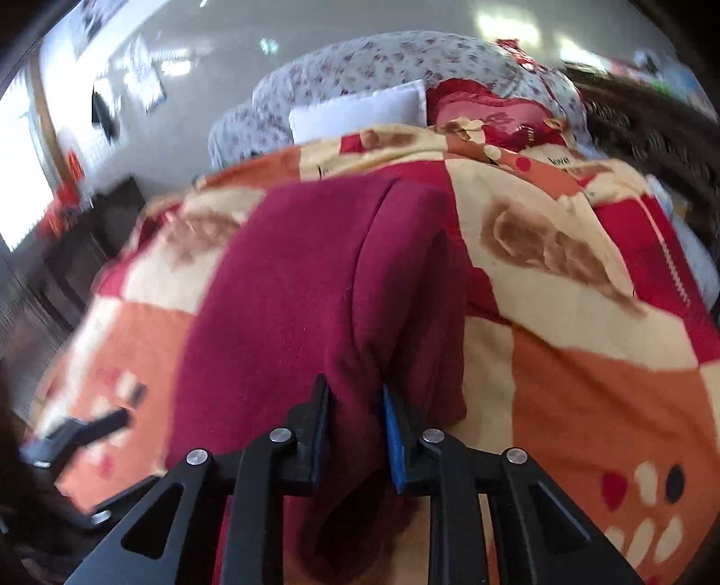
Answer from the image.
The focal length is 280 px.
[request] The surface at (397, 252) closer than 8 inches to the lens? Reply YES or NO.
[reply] YES.
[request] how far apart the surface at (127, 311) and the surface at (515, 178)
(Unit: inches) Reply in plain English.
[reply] A straight line from the surface at (127, 311) to the surface at (515, 178) would be 23.3 inches long.
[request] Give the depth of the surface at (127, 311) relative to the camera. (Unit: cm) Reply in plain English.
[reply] The distance from the camera to the surface at (127, 311) is 32.3 centimetres.
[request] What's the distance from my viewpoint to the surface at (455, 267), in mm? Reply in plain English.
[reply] From where the picture was taken, the surface at (455, 267) is about 162 millimetres away.
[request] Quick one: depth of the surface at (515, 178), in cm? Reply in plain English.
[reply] The depth of the surface at (515, 178) is 28.8 centimetres.
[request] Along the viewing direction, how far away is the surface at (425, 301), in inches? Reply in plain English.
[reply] The surface at (425, 301) is at a depth of 5.5 inches.
